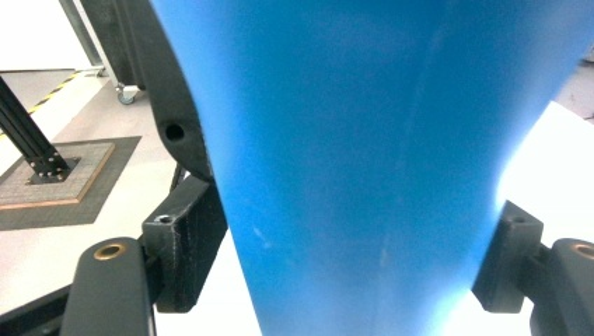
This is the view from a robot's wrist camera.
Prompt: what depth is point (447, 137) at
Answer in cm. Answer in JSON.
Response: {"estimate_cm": 5.4}

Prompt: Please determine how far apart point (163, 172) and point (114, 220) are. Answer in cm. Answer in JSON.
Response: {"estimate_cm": 27.2}

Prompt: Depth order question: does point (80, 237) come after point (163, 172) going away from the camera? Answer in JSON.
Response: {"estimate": false}

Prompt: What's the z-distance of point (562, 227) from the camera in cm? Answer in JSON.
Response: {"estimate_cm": 29.6}

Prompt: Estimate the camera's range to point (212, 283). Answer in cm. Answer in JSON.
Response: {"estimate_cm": 27.4}

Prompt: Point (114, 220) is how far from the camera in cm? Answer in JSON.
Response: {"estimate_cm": 109.7}

